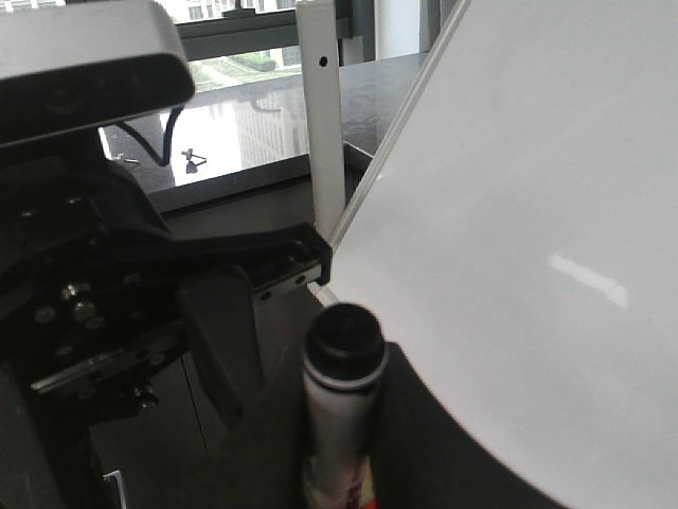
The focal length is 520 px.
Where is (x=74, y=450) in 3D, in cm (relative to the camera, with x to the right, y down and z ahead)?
(-7.8, 6.0, 15.2)

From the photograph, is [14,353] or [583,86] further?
[583,86]

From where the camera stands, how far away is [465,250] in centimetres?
45.4

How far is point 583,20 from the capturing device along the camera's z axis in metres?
0.422

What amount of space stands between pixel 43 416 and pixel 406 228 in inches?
16.15

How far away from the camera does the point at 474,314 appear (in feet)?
1.408

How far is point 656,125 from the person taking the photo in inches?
13.94

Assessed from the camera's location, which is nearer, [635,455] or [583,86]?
[635,455]

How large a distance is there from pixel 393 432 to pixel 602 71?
15.71 inches

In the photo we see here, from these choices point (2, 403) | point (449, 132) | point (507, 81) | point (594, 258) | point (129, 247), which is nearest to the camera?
point (2, 403)

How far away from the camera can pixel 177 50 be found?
0.489ft

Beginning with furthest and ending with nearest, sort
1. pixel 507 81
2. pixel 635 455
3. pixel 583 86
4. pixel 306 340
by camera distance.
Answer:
pixel 507 81 > pixel 583 86 > pixel 635 455 > pixel 306 340

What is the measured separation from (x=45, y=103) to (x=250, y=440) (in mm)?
110

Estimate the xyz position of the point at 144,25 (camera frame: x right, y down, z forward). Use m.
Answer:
(-0.054, -0.059, 0.143)

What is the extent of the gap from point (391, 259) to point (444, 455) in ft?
1.495

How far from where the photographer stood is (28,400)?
136 mm

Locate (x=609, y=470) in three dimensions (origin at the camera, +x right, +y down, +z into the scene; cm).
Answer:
(16.3, 13.9, 32.1)

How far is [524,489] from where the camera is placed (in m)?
0.065

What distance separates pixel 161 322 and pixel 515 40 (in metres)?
0.422

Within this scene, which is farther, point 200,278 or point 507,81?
point 507,81

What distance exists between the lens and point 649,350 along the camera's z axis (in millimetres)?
320

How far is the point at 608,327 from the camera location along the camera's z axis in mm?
343

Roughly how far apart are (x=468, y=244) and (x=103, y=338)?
341 millimetres
